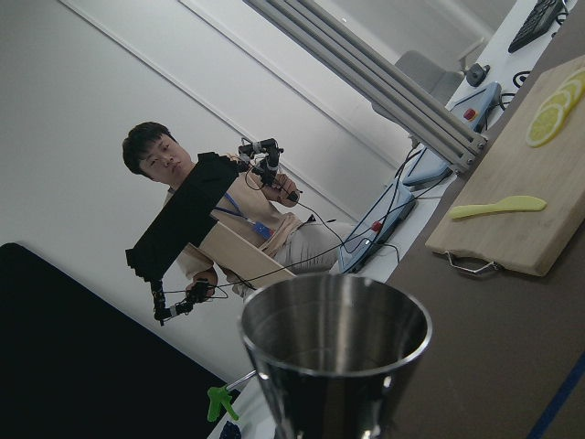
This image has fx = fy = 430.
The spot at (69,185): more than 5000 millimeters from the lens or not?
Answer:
No.
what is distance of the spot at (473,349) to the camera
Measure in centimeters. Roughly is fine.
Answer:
43 centimeters.
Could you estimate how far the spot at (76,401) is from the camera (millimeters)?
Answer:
2293 millimeters.
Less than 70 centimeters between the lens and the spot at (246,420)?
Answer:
No.
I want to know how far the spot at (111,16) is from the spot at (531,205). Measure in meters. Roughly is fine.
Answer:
2.66 meters.
